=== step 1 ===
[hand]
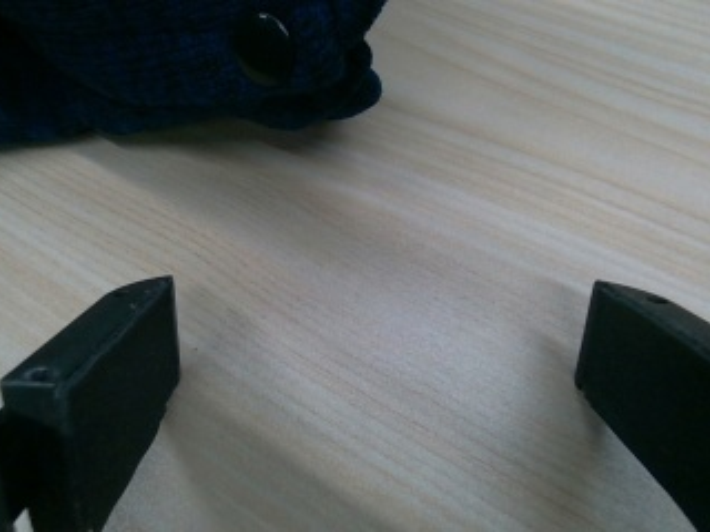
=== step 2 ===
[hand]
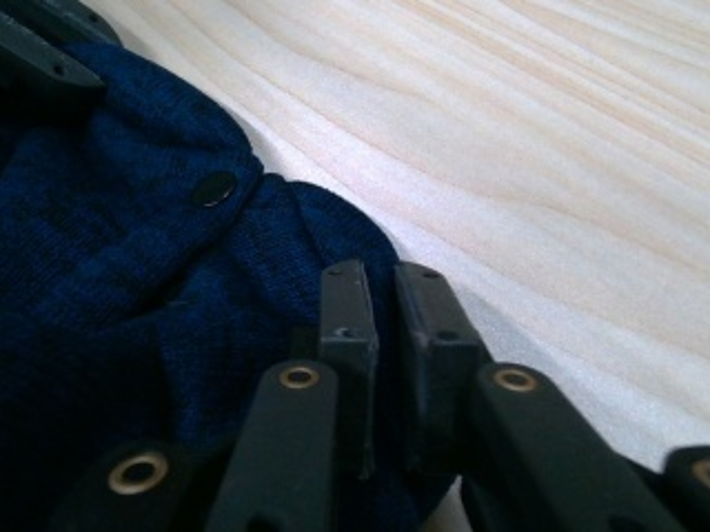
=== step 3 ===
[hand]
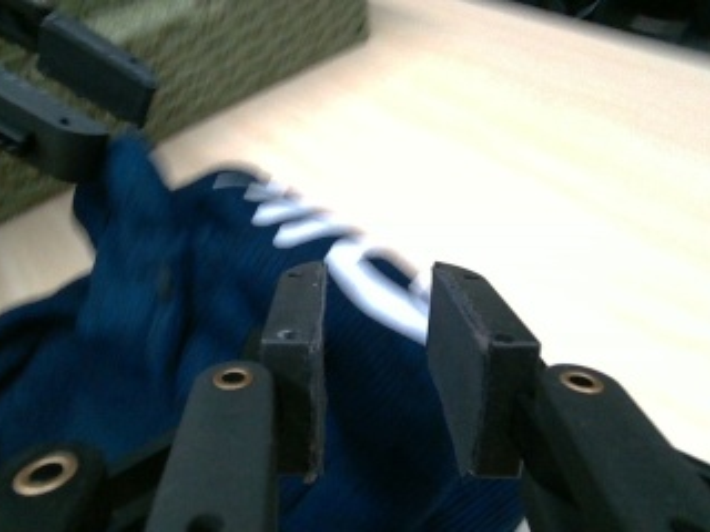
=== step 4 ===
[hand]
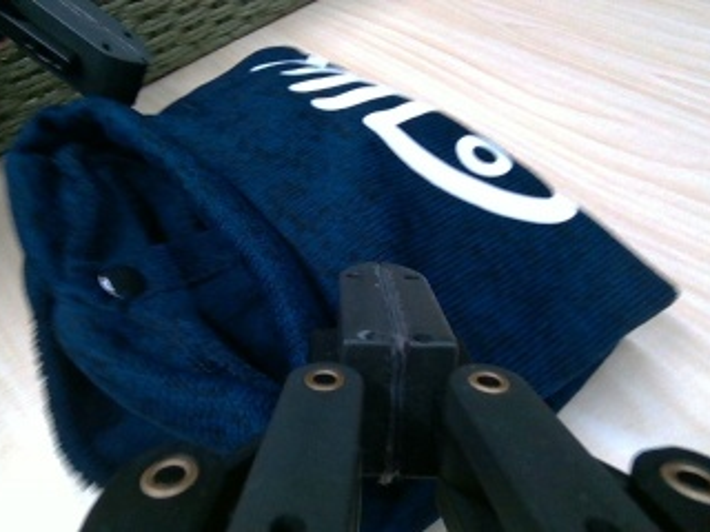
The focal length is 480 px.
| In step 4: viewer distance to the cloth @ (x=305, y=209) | 5.8 inches |
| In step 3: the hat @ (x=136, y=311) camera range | 6.4 inches |
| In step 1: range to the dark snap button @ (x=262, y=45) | 3.6 inches |
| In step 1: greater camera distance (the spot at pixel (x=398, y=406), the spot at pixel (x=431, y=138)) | The spot at pixel (x=431, y=138) |
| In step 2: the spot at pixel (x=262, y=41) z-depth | 6.2 inches |
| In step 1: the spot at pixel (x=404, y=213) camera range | 4.9 inches |
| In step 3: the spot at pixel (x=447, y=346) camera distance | 3.6 inches |
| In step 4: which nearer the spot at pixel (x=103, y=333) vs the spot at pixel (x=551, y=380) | The spot at pixel (x=103, y=333) |
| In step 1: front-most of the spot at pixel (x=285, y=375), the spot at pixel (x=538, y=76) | The spot at pixel (x=285, y=375) |
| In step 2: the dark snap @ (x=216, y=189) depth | 4.3 inches |
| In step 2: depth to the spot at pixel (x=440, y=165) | 5.3 inches |
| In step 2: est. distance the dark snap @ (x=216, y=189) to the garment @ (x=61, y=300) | 1.6 inches |
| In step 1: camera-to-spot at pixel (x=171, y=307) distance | 3.2 inches |
